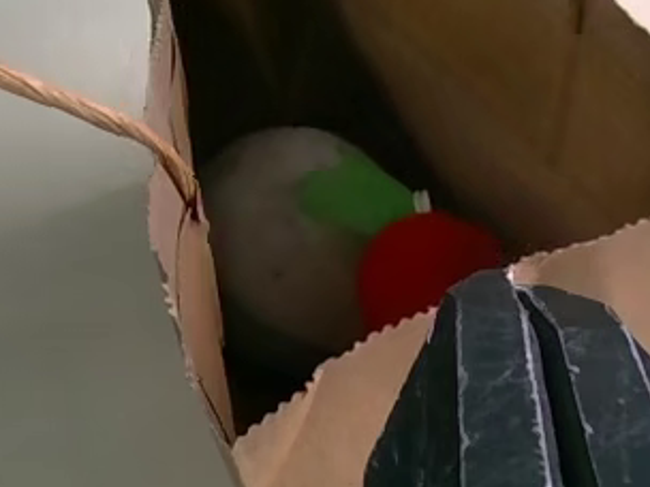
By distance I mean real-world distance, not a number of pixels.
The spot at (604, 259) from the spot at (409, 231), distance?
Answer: Looks like 9.5 cm.
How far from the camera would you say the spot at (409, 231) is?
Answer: 21.4 cm, roughly.
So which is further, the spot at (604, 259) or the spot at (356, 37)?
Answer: My answer is the spot at (356, 37).
